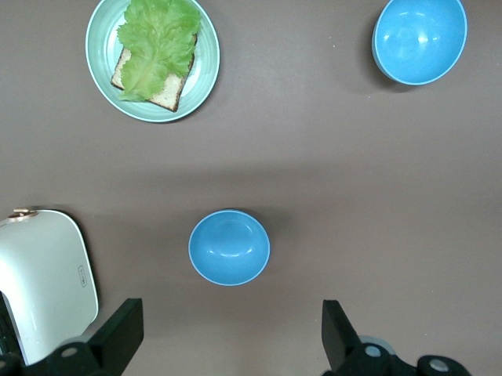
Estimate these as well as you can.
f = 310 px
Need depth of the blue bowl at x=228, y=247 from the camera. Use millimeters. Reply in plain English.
The blue bowl at x=228, y=247 has a depth from the camera of 552 millimeters.

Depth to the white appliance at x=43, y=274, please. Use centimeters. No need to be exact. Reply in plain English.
The depth of the white appliance at x=43, y=274 is 43 centimeters.

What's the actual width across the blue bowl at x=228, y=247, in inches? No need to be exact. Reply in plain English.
The blue bowl at x=228, y=247 has a width of 5 inches.

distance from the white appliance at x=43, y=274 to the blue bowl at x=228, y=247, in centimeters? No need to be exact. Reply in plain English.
Between the white appliance at x=43, y=274 and the blue bowl at x=228, y=247, the distance is 28 centimeters.

